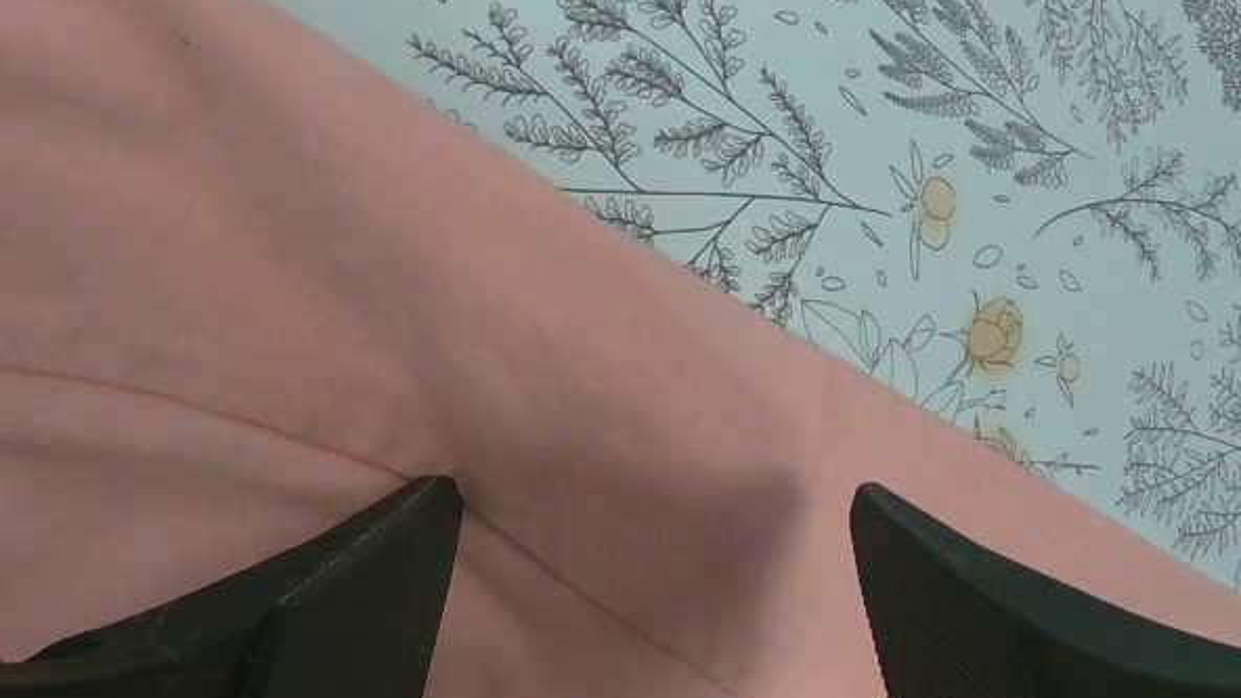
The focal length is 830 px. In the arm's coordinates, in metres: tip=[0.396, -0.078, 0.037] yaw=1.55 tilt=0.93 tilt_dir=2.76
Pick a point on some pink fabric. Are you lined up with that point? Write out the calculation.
Pink fabric: at (286, 298)
Spot straight below the gripper: (620, 492)
Gap right in the picture ≈ -0.059 m
Gap up in the picture ≈ 0.035 m
Picture right, in the arm's axes = (cos(yaw), sin(yaw)) = (cos(1.55), sin(1.55)) = (0.021, 1.000)
Picture up, in the arm's axes = (-sin(yaw), cos(yaw)) = (-1.000, 0.021)
Move = gap right * picture right + gap up * picture up = -0.059 * (0.021, 1.000) + 0.035 * (-1.000, 0.021) = (-0.036, -0.058) m
New position = tip + move = (0.396, -0.078) + (-0.036, -0.058) = (0.360, -0.136) m
Distance to move = sqrt((-0.036)^2 + (-0.058)^2) = 0.068 m
Lined up (within 0.02 m)? 0.068 >= 0.02, so no
